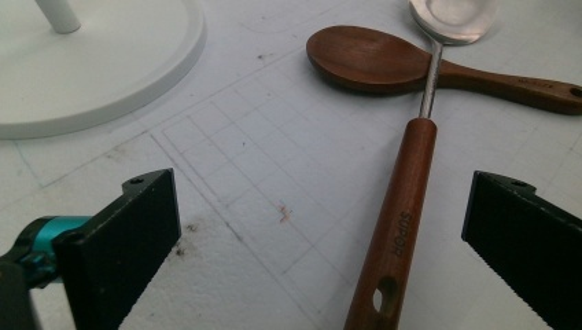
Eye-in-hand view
Input: between the spot at x=448, y=39 and the spot at x=91, y=37 which is further from camera
A: the spot at x=448, y=39
B: the spot at x=91, y=37
Output: A
Input: Could you tell me how far apart the spot at x=242, y=139 and the spot at x=442, y=222 really are?
A: 193 mm
B: 290 mm
C: 436 mm
D: 129 mm
Output: D
Input: Tell me how far into the scene the spot at x=320, y=278 sits, measured from the camera.
A: 270 mm
B: 498 mm
C: 146 mm
D: 79 mm
Output: C
Input: How much more depth does the spot at x=426, y=41 have than the spot at x=242, y=139?
A: 72 mm
B: 229 mm
C: 41 mm
D: 129 mm
Output: A
